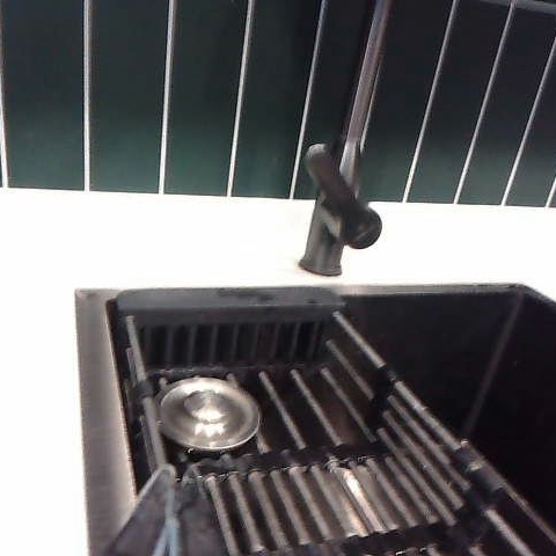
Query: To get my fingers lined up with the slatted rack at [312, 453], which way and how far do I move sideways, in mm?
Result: 70 millimeters to the right
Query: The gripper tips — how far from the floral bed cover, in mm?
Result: floral bed cover not visible
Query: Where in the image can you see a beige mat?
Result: not in view
